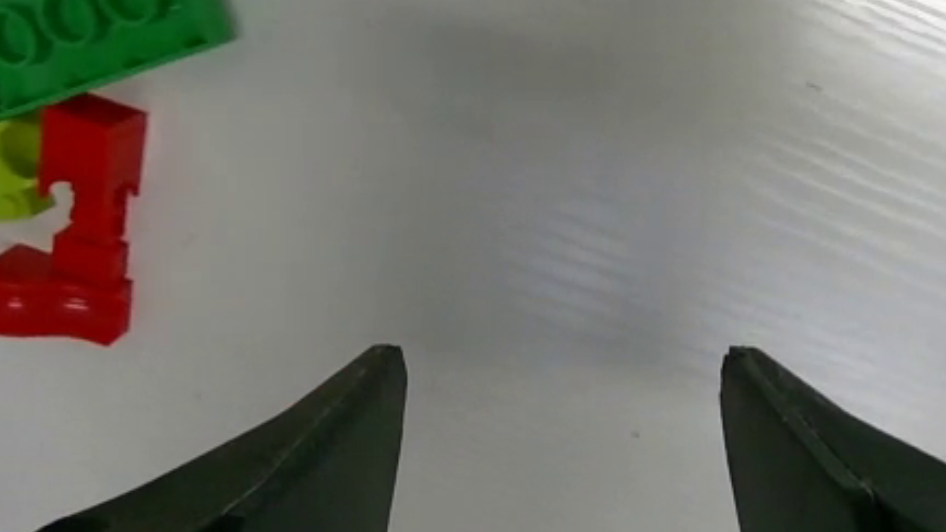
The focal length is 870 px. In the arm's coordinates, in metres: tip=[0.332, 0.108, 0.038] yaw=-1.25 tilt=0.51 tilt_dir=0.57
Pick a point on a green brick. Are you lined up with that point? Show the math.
Green brick: pixel (75, 5)
Spot straight below the gripper: (596, 245)
Error right in the picture ≈ -0.114 m
Error up in the picture ≈ 0.055 m
Picture right, in the arm's axes = (cos(yaw), sin(yaw)) = (cos(-1.25), sin(-1.25)) = (0.315, -0.949)
Picture up, in the arm's axes = (-sin(yaw), cos(yaw)) = (0.949, 0.315)
Move = error right × picture right + error up × picture up = -0.114 × (0.315, -0.949) + 0.055 × (0.949, 0.315) = (0.016, 0.126) m
Target = tip + move = (0.332, 0.108) + (0.016, 0.126) = (0.348, 0.234) m
Distance to move = √(0.016² + 0.126²) = 0.127 m
Lined up (within 0.02 m)? 0.127 ≥ 0.02, so no
